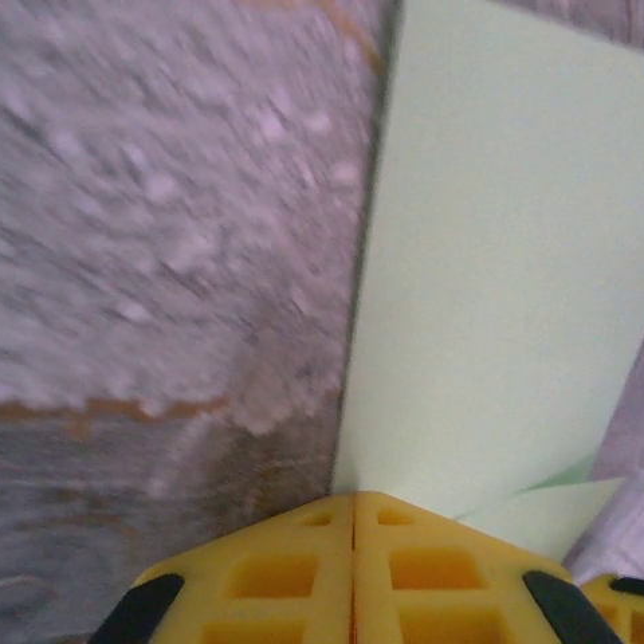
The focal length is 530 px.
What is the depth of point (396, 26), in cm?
6.6
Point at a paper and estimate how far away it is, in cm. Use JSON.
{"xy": [548, 153], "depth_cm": 9.2}
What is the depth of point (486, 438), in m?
0.115
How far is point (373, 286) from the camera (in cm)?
7.8
